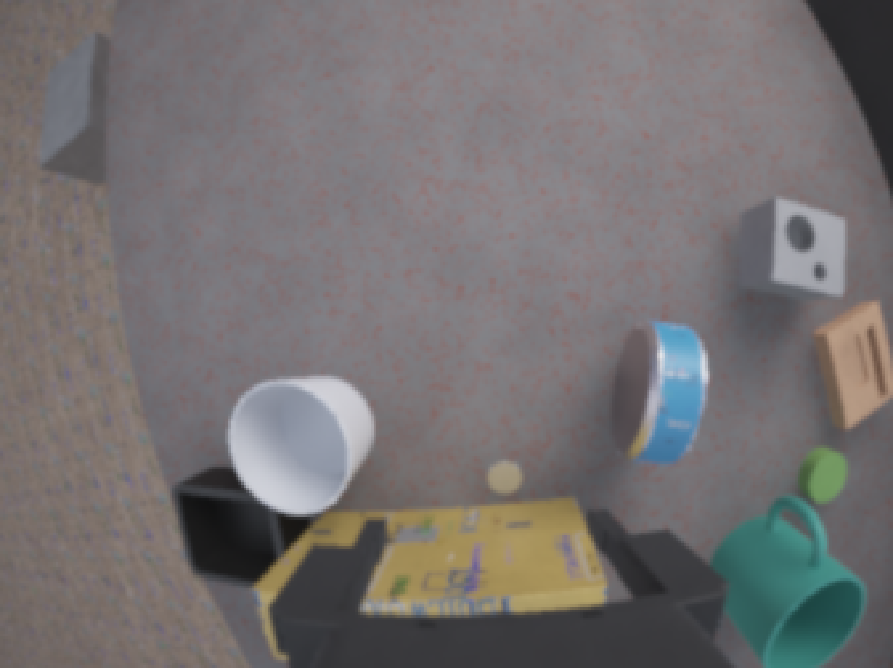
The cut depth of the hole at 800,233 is 0.7 inches.
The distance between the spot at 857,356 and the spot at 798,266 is 4.6 inches.
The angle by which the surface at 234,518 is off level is 1°.
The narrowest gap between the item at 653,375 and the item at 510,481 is 2.8 inches.
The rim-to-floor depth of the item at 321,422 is 2.4 inches.
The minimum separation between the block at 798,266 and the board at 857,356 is 1.1 inches.
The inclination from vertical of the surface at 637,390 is 1°.
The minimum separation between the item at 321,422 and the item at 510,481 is 3.4 inches.
